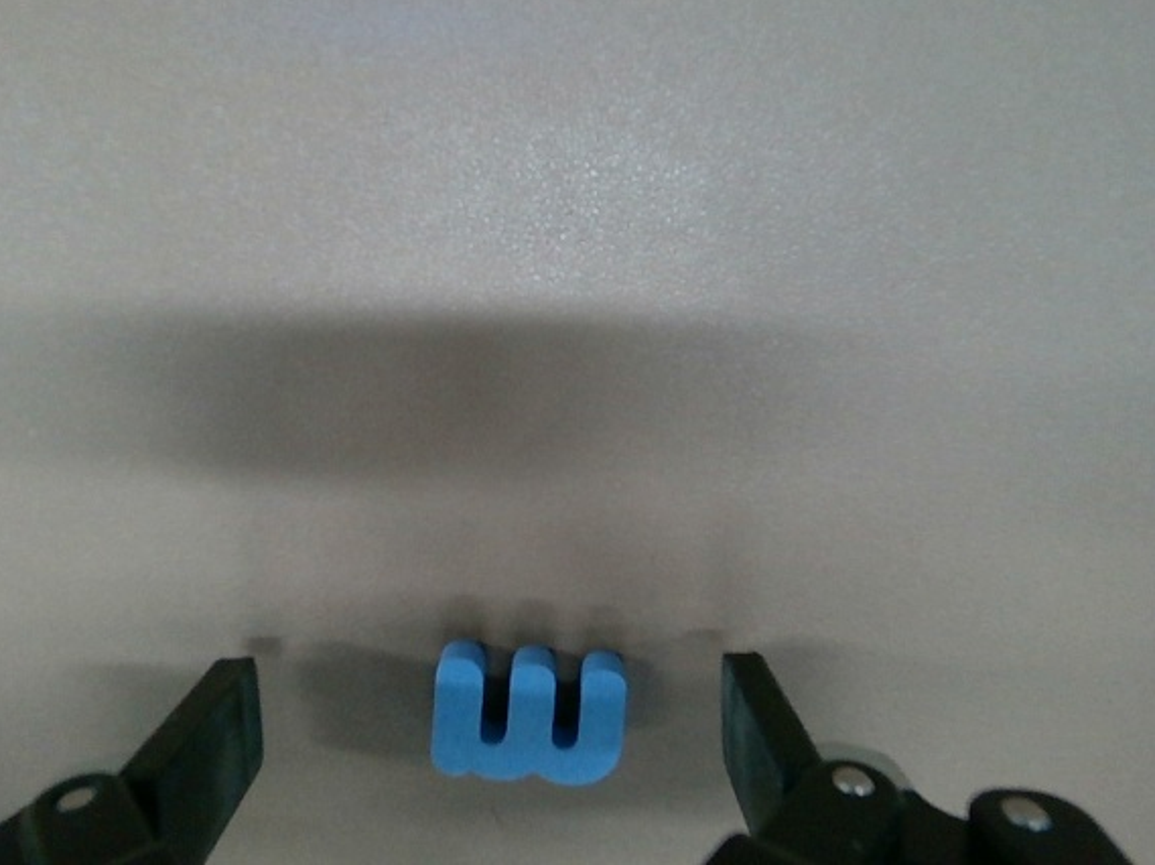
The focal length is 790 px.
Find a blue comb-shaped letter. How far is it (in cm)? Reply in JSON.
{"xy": [573, 758], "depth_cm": 14.6}
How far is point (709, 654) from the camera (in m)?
0.15
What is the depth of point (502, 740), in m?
0.15
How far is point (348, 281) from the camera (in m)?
0.14
